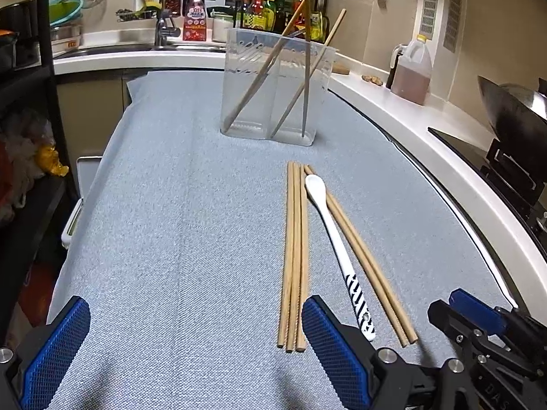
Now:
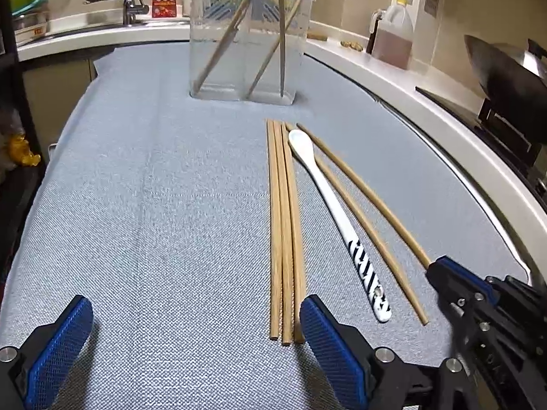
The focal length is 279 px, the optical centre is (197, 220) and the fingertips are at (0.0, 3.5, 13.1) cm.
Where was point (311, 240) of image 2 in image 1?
[315, 272]
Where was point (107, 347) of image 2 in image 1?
[153, 345]
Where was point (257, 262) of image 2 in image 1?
[272, 287]
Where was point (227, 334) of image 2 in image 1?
[245, 341]
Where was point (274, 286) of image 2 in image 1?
[283, 306]
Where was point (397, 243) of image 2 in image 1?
[390, 277]
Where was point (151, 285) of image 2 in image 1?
[189, 300]
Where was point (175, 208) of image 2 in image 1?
[209, 240]
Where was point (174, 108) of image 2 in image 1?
[206, 143]
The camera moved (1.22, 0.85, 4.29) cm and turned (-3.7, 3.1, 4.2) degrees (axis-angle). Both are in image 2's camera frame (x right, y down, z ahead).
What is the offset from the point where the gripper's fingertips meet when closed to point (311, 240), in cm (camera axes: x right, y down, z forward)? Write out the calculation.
Match in image 1: (315, 272)
Lens distortion: too large to triangulate
Depth ≈ 16.9 cm
Right of the camera ≈ 7.4 cm
Down from the camera ≈ 1.3 cm
From the fingertips = (right, down, depth) - fingertips = (7.4, 1.3, 16.9) - (0.0, 3.5, 13.1) = (7.4, -2.2, 3.8) cm
Between the fingers? no
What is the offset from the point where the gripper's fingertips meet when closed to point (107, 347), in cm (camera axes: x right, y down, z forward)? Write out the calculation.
Match in image 1: (153, 345)
Lens distortion: too large to triangulate
Depth ≈ 11.5 cm
Right of the camera ≈ -4.2 cm
Down from the camera ≈ 5.9 cm
From the fingertips = (right, down, depth) - fingertips = (-4.2, 5.9, 11.5) - (0.0, 3.5, 13.1) = (-4.2, 2.4, -1.6) cm
Between the fingers? no
